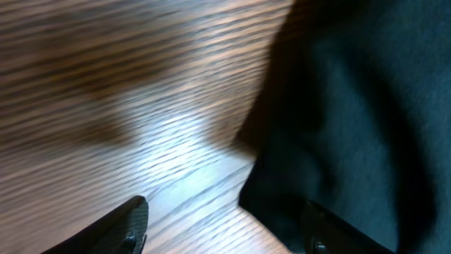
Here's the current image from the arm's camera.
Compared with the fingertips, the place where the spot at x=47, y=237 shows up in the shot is lower.
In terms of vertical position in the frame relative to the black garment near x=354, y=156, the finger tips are further down.
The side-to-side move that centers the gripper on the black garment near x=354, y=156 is 5.5 centimeters right.
